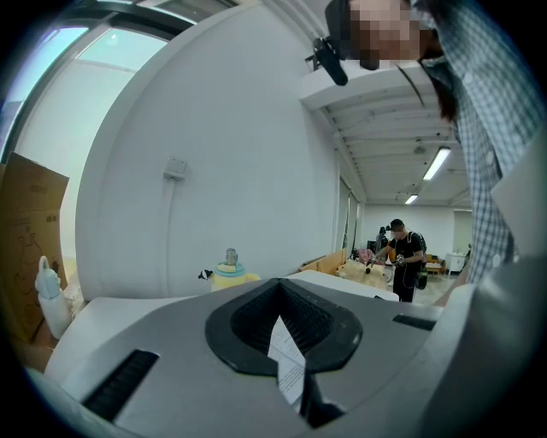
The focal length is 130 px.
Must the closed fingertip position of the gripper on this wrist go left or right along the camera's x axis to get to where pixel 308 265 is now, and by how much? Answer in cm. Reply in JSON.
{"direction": "right", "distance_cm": 31.0}

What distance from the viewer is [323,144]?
1.475m

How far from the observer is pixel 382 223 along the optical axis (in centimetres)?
380.4

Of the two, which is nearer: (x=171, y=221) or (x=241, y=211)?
(x=171, y=221)

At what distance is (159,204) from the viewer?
1.321 ft

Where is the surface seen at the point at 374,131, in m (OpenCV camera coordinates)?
(1.474, -1.280, 1.389)

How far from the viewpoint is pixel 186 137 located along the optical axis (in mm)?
447

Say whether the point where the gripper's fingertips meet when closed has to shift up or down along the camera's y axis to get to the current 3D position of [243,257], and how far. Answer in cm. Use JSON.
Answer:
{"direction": "down", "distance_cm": 17.0}

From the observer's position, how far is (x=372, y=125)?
130.4 cm

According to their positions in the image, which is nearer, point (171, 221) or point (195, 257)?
point (171, 221)

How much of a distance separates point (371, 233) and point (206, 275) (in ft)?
17.305

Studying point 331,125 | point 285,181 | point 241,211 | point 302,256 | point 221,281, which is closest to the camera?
point 221,281

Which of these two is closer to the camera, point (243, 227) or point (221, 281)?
point (221, 281)

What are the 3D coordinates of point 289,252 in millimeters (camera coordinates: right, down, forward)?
(121, 277, 1015)

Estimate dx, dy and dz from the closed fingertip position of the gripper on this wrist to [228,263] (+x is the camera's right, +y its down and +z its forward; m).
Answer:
(-0.153, 0.091, 0.275)

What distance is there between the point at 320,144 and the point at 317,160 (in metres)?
0.289

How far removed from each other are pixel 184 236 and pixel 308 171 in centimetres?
112.4

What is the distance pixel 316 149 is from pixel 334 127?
660mm

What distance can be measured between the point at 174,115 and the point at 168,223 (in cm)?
47.5

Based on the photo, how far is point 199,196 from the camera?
20.46 inches

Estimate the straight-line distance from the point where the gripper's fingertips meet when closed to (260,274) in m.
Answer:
0.759

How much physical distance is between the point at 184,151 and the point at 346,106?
1.860 metres

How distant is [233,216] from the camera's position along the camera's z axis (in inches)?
25.59

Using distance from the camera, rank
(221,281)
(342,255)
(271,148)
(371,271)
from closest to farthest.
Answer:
(221,281) < (271,148) < (371,271) < (342,255)

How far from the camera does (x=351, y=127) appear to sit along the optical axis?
147.4 cm

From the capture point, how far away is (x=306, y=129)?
1155mm

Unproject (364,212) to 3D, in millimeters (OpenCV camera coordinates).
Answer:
(3374, -219, 4251)
